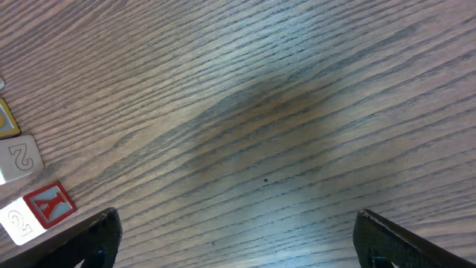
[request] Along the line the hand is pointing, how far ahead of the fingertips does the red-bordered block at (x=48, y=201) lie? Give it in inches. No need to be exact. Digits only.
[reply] 3
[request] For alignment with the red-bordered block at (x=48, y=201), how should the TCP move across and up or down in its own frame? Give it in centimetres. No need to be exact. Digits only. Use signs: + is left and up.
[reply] 14, -5
